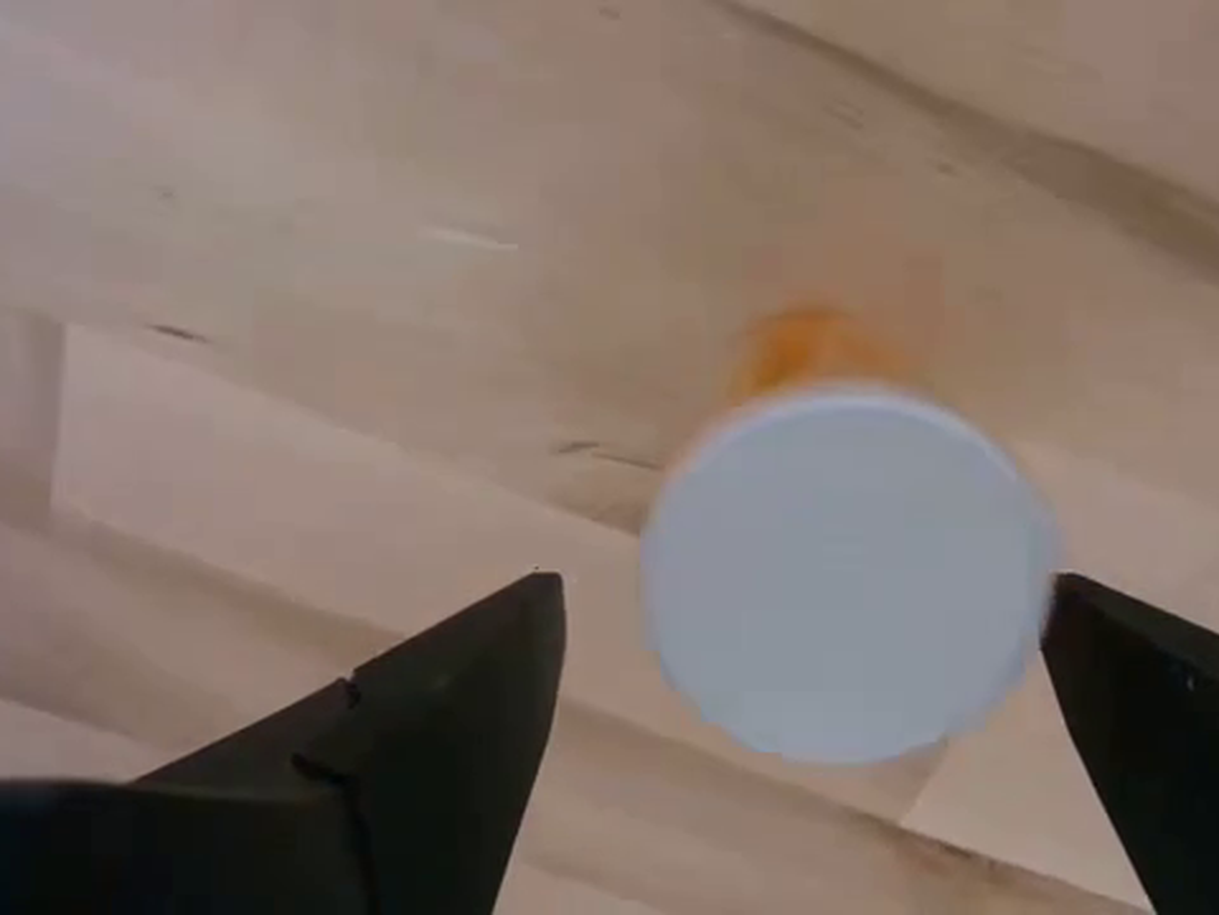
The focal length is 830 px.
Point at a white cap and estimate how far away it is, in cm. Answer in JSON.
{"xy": [846, 573], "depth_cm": 8.6}
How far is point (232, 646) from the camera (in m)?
0.17
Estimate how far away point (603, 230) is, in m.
0.14
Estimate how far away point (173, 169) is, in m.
0.14
